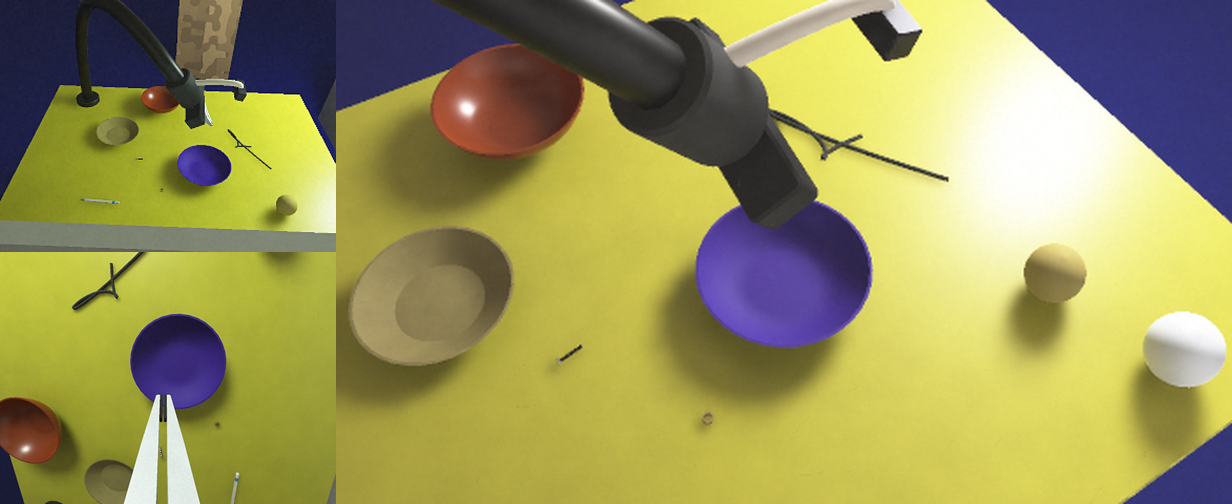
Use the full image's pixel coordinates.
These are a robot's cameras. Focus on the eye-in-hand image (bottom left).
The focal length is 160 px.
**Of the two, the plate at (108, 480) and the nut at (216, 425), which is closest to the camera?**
the nut

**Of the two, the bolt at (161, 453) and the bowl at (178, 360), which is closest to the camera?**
the bowl

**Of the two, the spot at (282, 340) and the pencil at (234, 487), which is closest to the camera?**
the spot at (282, 340)

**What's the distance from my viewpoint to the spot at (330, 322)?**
26.8 centimeters

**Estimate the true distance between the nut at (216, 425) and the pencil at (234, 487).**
16.0 centimeters

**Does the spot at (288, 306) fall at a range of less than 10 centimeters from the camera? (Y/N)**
N

